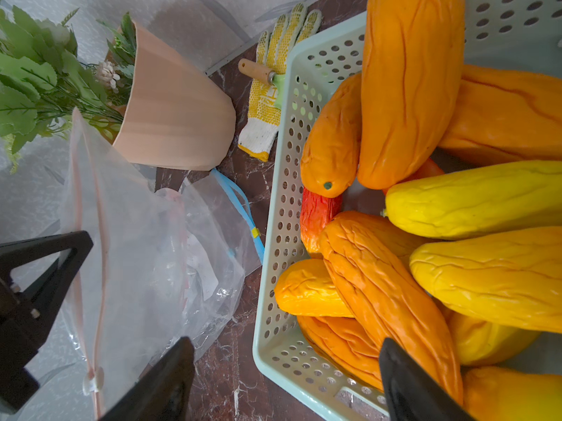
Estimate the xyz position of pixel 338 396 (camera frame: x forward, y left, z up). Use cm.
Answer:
(22.1, -5.5, -16.4)

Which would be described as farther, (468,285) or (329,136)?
(329,136)

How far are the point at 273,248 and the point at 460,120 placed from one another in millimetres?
202

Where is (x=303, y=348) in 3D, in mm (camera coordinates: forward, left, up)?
(285, -28, -156)

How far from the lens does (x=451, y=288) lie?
0.146m

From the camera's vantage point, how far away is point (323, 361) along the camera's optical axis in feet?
0.857

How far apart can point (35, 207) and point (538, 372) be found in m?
0.847

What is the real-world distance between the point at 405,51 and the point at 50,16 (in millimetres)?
650

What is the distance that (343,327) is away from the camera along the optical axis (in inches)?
9.36

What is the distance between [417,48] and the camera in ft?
0.504

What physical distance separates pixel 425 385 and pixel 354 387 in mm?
198

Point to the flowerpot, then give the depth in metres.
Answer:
(173, 120), 0.355 metres

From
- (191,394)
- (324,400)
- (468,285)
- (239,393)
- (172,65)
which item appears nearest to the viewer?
(468,285)

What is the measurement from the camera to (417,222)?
17.6 centimetres

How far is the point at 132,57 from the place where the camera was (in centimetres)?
36.0

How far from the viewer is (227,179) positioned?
451 mm

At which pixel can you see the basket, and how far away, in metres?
(275, 237), 0.272 metres

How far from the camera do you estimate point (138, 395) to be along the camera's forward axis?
2.61 inches

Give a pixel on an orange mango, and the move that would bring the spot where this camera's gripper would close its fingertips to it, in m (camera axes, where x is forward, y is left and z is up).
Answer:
[384,291], offset (0.076, -0.074, -0.004)

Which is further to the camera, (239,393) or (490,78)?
(239,393)

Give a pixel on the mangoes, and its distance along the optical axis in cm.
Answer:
[501, 196], 14.5 cm
